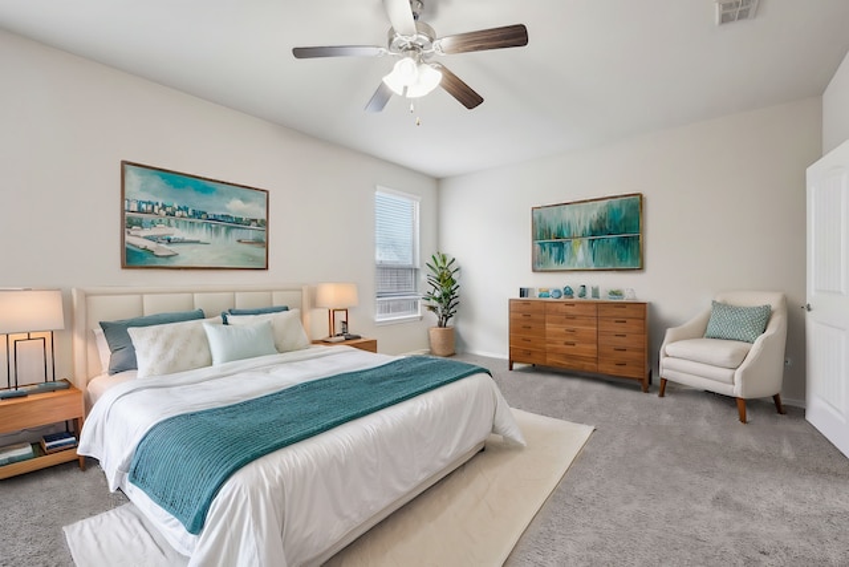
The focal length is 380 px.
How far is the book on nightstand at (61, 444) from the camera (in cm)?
241.4
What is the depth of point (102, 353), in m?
2.722
